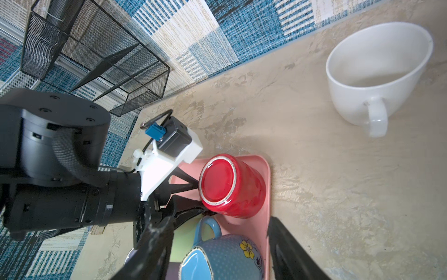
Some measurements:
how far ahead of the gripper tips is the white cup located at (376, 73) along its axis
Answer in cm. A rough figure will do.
17 cm.
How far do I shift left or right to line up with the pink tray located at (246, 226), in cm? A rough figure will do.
5 cm to the right.
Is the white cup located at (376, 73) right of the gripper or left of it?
Right.
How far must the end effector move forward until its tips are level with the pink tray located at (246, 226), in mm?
115 mm.
